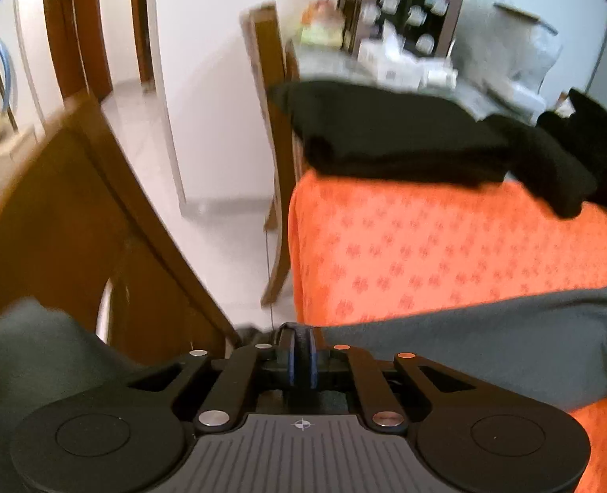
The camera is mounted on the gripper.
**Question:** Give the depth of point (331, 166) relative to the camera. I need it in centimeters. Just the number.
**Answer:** 27.6

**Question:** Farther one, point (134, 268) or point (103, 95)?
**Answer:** point (103, 95)

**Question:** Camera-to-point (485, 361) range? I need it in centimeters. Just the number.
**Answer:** 17.1

